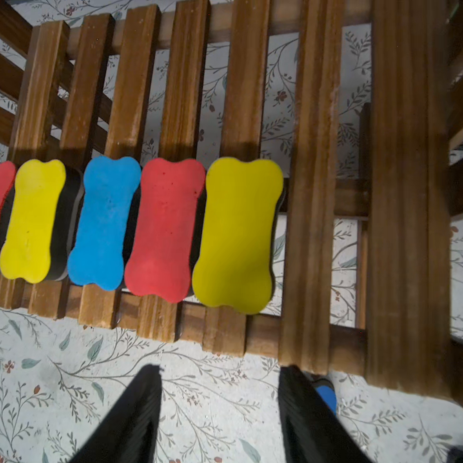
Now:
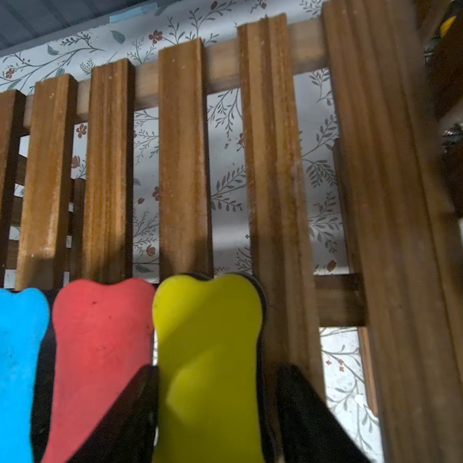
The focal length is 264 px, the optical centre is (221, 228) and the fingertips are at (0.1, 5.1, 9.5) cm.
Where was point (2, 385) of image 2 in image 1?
[103, 220]
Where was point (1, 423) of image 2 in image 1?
[101, 243]
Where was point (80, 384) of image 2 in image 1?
[149, 224]
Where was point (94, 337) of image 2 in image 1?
[161, 195]
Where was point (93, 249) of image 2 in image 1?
[168, 142]
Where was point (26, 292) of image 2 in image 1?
[124, 159]
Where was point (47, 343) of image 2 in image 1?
[137, 194]
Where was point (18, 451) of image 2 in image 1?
[113, 261]
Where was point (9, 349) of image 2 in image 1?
[109, 196]
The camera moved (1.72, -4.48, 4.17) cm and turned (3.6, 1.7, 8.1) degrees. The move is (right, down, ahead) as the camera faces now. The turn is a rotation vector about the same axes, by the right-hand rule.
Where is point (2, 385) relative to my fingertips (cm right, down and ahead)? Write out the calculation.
Same point in image 1: (103, 220)
Lens distortion: small
Without the rotation = (103, 220) rotated by (-3.6, -1.7, -8.1) degrees = (94, 254)
Parallax in y = 254 − 385 = -131 px
Pixels from centre = 254 − 228 = 26 px
Depth = (focal length × move down − pixels from centre × move ahead) ÷ parallax = (264 × (-4.48) − 26 × 4.17) ÷ (-131) = (-1182.72 − 108.42) ÷ (-131) = -1291.14 ÷ (-131) = 9.9 cm
Right of the camera ≈ -8.2 cm
Down from the camera ≈ 5.5 cm
From the fingertips = (right, down, depth) − fingertips = (-8.2, 5.5, 9.9) − (0.1, 5.1, 9.5) = (-8.3, 0.4, 0.4) cm
Between the fingers? no
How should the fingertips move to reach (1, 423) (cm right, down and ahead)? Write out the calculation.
Same point in image 1: (101, 243)
Lens distortion: small
Without the rotation = (101, 243) rotated by (-3.6, -1.7, -8.1) degrees = (95, 278)
Parallax in y = 278 − 423 = -145 px
Pixels from centre = 278 − 228 = 50 px
Depth = (focal length × move down − pixels from centre × move ahead) ÷ parallax = (264 × (-4.48) − 50 × 4.17) ÷ (-145) = (-1182.72 − 208.5) ÷ (-145) = -1391.22 ÷ (-145) = 9.6 cm
Right of the camera ≈ -8.0 cm
Down from the camera ≈ 6.7 cm
From the fingertips = (right, down, depth) − fingertips = (-8.0, 6.7, 9.6) − (0.1, 5.1, 9.5) = (-8.1, 1.6, 0.1) cm
Between the fingers? no
